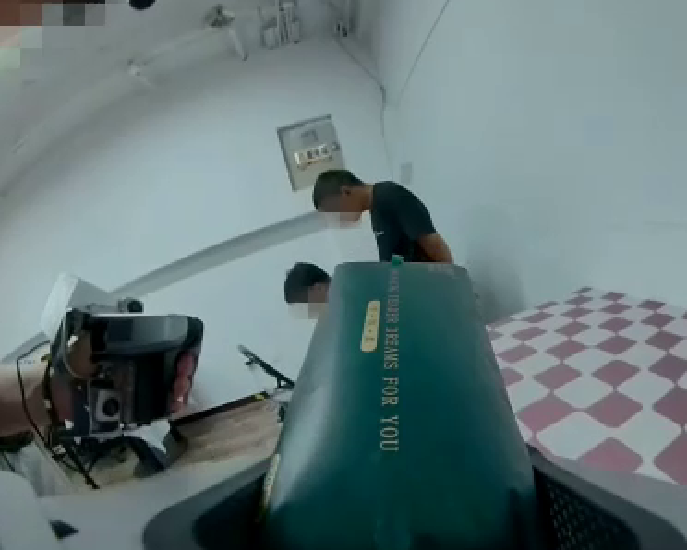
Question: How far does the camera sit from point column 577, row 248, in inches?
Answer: 29.5 inches

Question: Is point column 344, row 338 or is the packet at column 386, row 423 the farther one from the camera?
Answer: point column 344, row 338

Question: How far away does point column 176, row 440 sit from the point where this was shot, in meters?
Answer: 2.164 meters

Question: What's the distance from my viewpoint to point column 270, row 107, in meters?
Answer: 2.231 meters

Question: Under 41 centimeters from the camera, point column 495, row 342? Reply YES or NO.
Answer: NO

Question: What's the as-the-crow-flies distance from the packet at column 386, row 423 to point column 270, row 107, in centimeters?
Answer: 266.1 centimeters

